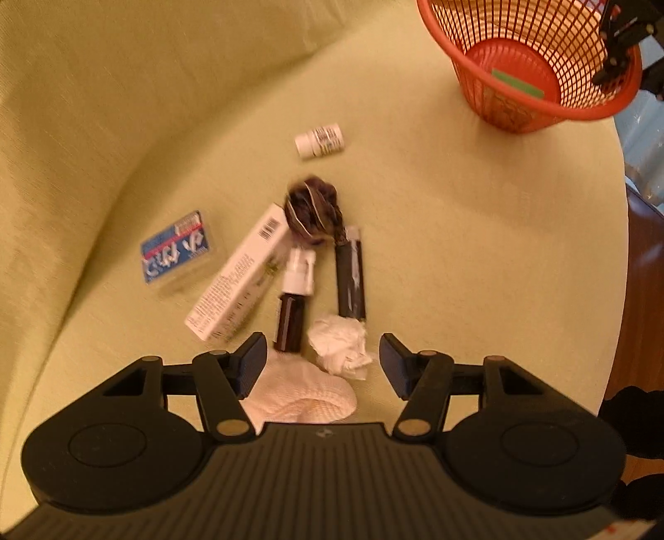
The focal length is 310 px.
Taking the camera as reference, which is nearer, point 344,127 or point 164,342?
point 164,342

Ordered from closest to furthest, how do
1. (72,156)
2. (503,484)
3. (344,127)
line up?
(503,484), (72,156), (344,127)

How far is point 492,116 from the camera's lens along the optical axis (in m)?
0.30

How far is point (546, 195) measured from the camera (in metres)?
0.28

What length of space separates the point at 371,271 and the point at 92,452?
235mm

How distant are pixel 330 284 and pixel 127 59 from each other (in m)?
0.28

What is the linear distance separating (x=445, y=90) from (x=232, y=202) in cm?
32.1

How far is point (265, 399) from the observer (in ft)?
0.60

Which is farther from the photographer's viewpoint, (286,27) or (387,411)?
(286,27)

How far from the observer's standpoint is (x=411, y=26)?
1.562 feet

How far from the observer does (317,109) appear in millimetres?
357

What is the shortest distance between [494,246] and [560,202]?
12.1 centimetres

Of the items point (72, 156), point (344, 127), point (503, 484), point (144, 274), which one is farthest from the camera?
point (344, 127)

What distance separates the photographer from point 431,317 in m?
0.24

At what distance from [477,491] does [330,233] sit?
0.691 ft

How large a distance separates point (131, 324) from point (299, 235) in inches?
7.40

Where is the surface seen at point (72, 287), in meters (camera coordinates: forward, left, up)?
(0.260, 0.282, -0.027)

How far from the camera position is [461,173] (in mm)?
294

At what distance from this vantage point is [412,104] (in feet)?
1.14

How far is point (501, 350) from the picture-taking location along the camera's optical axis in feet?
0.72

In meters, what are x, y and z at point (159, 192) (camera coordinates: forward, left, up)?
(0.312, 0.189, 0.080)

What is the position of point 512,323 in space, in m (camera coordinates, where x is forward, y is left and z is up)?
(0.226, -0.158, -0.051)

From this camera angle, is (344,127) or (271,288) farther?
(344,127)
